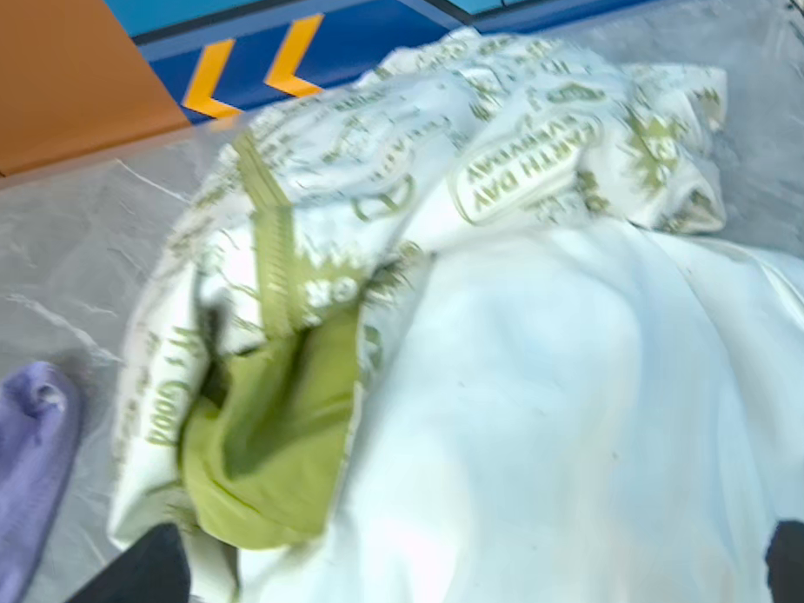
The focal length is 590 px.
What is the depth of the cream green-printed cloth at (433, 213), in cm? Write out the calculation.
Real size ≈ 30.0 cm
Opposite edges: (116, 465), (620, 66)
Apparent size = √((620 − 116)² + (465 − 66)²) = 643 px
Depth = focal length × real size ÷ apparent size = 590 × 30.0 ÷ 643 = 27.5 cm
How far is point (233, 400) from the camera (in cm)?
23.0
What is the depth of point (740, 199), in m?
0.376
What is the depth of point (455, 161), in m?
0.278
